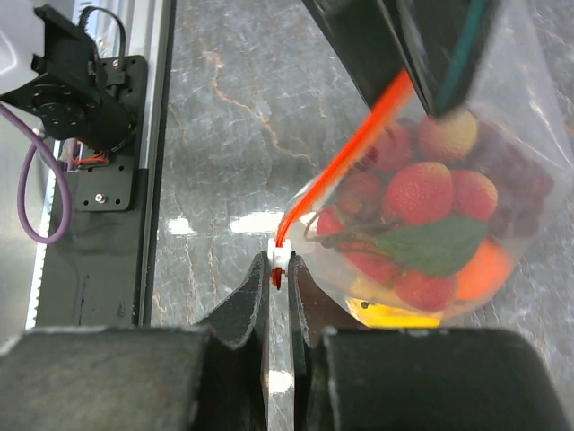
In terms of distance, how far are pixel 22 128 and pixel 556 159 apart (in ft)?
1.647

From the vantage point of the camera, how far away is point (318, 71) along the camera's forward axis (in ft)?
1.336

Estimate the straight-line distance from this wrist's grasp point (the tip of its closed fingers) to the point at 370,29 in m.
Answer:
0.116

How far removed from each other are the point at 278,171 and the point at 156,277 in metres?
0.178

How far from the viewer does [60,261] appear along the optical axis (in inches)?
15.73

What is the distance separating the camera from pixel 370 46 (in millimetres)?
164

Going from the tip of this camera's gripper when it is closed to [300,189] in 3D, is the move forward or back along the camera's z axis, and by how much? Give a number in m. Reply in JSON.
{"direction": "forward", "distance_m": 0.233}

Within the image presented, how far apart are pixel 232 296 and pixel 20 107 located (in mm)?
308

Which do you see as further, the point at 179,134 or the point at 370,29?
the point at 179,134

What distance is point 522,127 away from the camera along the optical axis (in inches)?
14.12

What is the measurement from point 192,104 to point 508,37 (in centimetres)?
36.6

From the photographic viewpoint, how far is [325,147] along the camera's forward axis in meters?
0.386

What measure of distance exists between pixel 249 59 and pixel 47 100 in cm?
22.4

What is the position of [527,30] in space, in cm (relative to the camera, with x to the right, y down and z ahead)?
(26.7, -20.4, 38.2)

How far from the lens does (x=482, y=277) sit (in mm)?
333

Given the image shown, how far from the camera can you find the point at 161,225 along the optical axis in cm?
39.4

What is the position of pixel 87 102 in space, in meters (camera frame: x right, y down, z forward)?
(-0.180, -0.103, 0.316)

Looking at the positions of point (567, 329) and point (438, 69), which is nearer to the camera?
point (438, 69)

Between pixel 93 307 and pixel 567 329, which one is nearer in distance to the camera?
pixel 567 329

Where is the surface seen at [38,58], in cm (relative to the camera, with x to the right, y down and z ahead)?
(-18.8, -12.0, 26.4)

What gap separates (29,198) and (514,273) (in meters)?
0.547

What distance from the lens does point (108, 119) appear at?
1.205 ft

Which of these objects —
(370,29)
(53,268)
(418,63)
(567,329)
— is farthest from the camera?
(53,268)

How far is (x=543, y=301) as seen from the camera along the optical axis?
1.064 ft

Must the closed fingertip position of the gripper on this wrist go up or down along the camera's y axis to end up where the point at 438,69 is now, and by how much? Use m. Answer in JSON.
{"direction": "up", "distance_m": 0.069}

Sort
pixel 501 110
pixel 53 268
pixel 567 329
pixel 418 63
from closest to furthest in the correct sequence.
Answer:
1. pixel 418 63
2. pixel 567 329
3. pixel 501 110
4. pixel 53 268

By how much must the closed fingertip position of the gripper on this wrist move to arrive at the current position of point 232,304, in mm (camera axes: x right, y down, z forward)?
(-12, 3, -55)
